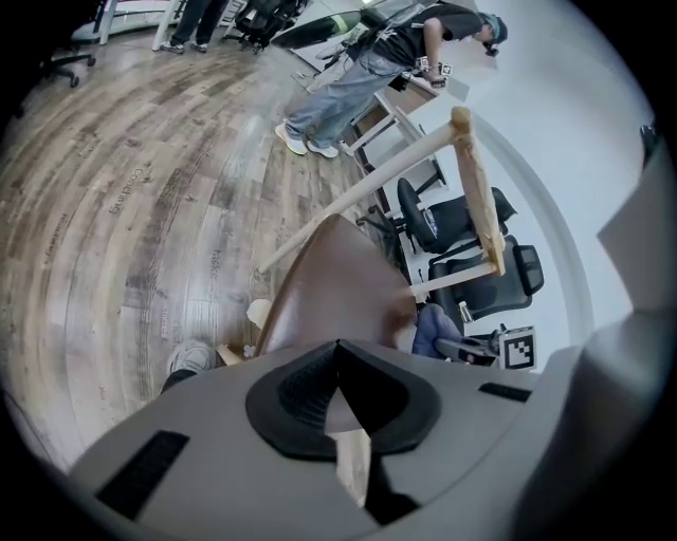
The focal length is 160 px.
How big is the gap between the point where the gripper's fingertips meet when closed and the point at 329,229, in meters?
0.19

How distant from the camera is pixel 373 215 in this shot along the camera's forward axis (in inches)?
58.23

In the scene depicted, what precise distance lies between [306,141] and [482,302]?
1837mm

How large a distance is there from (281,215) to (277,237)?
0.423 ft

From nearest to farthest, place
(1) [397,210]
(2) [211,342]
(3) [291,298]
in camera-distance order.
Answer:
(3) [291,298], (2) [211,342], (1) [397,210]

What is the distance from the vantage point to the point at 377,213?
1.51m

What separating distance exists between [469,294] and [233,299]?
54.46 inches

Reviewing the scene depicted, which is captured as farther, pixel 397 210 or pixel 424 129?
pixel 397 210

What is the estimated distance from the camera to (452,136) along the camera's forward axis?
0.15 metres

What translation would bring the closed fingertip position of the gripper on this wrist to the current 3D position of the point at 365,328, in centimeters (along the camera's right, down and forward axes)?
(3.8, 4.4, 13.5)

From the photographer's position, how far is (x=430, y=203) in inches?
53.75

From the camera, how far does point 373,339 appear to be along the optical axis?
0.25m

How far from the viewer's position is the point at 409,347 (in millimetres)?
337

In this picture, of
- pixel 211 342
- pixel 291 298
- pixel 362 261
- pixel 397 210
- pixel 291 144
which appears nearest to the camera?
pixel 291 298

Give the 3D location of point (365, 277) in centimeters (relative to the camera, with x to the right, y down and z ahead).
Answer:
(5.3, 1.9, 29.1)

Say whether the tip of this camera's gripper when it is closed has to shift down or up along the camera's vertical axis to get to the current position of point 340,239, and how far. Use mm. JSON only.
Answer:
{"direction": "up", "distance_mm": 101}

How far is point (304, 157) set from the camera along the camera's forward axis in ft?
3.31

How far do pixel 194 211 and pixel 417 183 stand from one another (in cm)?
158.6

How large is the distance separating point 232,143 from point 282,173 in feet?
1.06

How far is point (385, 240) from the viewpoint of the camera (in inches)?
56.68

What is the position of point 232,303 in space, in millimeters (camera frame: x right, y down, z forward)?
(-341, 119, 461)

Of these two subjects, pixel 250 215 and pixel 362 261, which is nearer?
pixel 362 261

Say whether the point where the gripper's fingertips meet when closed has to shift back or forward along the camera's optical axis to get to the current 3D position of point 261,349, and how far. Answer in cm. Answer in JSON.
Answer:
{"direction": "forward", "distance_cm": 2.4}

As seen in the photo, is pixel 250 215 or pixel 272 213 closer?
pixel 250 215

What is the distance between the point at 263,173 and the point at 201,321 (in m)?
0.72

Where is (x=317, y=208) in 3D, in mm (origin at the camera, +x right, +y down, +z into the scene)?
(-115, -357, 934)

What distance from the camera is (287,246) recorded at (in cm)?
41.6
